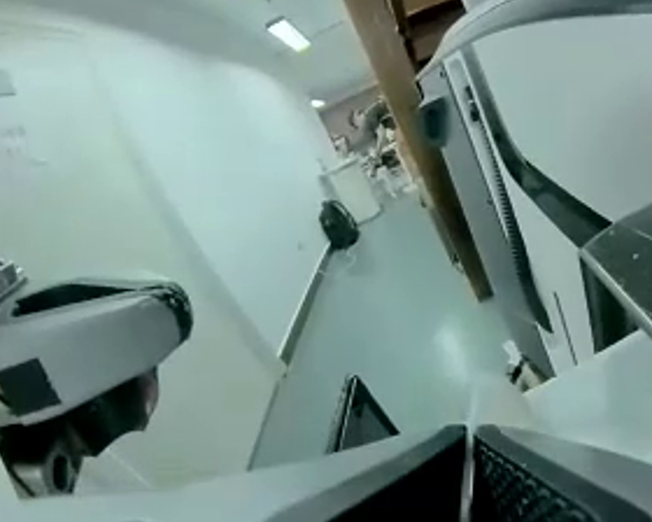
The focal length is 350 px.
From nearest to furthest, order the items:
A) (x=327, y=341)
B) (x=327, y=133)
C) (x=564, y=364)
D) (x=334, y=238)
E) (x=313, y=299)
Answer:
1. (x=564, y=364)
2. (x=327, y=341)
3. (x=313, y=299)
4. (x=334, y=238)
5. (x=327, y=133)

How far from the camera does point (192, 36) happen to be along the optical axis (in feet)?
9.37

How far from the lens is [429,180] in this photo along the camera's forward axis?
1.43m

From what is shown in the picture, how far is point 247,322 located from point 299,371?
42.2cm

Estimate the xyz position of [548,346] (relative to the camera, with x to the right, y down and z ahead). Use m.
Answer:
(0.446, 0.187, 0.618)

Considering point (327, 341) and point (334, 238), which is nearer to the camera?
point (327, 341)

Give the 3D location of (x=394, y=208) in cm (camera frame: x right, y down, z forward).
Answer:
(81.0, -64.5, 427.3)

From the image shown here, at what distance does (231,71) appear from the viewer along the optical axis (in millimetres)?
3372

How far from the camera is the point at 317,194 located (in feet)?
14.14

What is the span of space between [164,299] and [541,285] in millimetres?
573

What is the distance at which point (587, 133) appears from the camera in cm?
30.0

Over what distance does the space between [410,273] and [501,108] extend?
2066mm

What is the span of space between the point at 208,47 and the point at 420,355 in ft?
10.34

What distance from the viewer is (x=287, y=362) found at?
2396 millimetres

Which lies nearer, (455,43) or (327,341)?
(455,43)

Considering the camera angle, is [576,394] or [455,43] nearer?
[576,394]

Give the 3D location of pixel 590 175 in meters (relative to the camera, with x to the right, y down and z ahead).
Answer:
(0.297, -0.103, 0.320)

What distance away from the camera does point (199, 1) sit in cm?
290.4

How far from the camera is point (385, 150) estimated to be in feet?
13.45

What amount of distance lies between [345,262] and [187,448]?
7.785 feet

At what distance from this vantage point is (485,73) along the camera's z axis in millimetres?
411

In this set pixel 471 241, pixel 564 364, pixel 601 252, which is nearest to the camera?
pixel 601 252

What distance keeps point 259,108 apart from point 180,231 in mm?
2130
